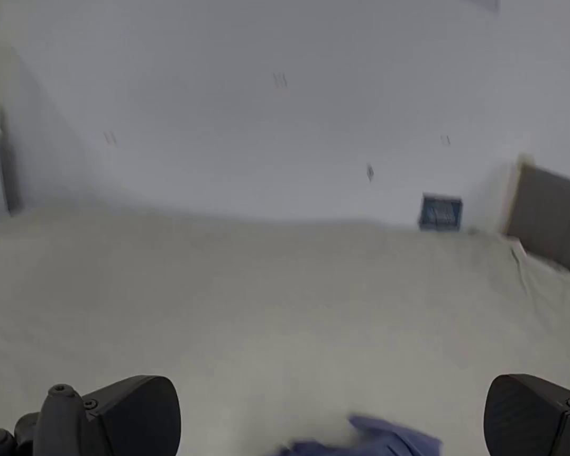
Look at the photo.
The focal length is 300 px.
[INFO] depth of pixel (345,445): 299 mm
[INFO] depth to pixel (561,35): 723 mm
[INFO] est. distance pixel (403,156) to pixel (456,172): 228 mm
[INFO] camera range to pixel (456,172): 1000 mm
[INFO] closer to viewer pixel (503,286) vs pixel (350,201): Pixel (503,286)
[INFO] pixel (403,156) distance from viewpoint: 996 mm
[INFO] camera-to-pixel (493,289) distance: 608 mm
